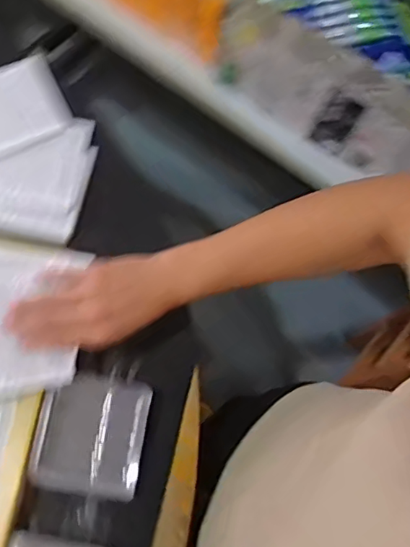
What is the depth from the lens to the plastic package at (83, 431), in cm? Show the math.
Edges: (101, 376), (79, 495)
True span parallel to the image plane ≈ 11.9 cm
Span in pixels = √((101 − 79)² + (495 − 376)²) = 121 px
Focal length ≈ 550 px
Distance = focal length × true span ÷ span in pixels = 550 × 11.9 ÷ 121 = 54.1 cm
